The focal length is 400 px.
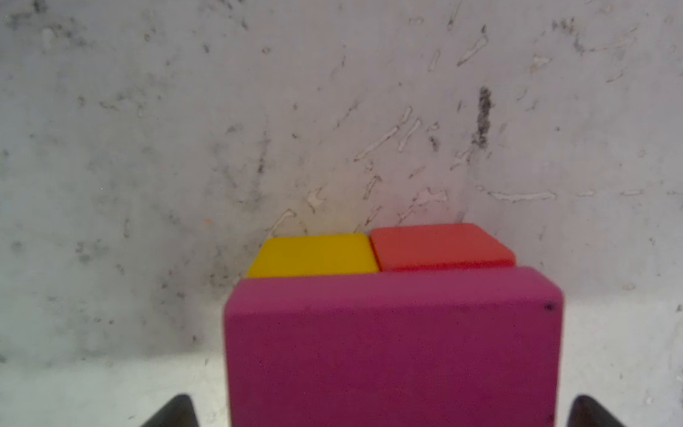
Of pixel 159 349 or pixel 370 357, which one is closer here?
pixel 370 357

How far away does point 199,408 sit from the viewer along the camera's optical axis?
4.86 inches

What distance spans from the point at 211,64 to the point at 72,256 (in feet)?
0.192

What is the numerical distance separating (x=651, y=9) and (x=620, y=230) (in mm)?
59

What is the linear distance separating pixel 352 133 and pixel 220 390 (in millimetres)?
77

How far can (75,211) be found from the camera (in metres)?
0.111

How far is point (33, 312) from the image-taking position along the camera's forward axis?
116mm

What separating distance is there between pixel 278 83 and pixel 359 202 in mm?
36

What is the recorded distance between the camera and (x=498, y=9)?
0.102 metres

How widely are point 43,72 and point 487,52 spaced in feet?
0.361

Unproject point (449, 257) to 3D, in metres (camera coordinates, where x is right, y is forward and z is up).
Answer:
(0.024, 0.088, -0.009)

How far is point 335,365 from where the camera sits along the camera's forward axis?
0.242 ft

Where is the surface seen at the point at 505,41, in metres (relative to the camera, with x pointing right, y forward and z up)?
(0.045, 0.103, 0.043)

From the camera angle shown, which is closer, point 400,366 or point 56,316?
point 400,366

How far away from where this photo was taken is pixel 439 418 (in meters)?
0.076

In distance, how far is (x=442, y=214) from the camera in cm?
11.3

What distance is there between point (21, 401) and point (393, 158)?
0.116m

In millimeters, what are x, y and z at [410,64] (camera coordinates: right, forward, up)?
(19, 104, 37)

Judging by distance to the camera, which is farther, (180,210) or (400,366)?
(180,210)

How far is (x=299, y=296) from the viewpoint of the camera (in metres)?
0.075

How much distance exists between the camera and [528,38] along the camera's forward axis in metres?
0.103
